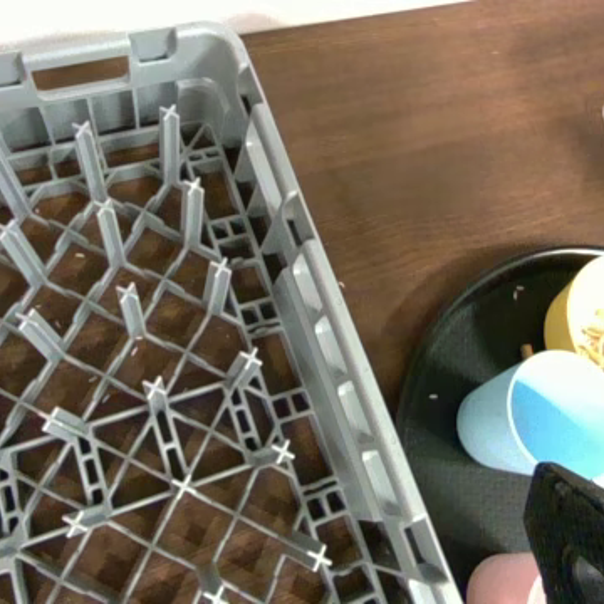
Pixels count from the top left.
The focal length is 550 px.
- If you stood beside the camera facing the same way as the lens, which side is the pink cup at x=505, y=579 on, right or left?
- Right
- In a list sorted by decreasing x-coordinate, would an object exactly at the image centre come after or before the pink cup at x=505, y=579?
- After
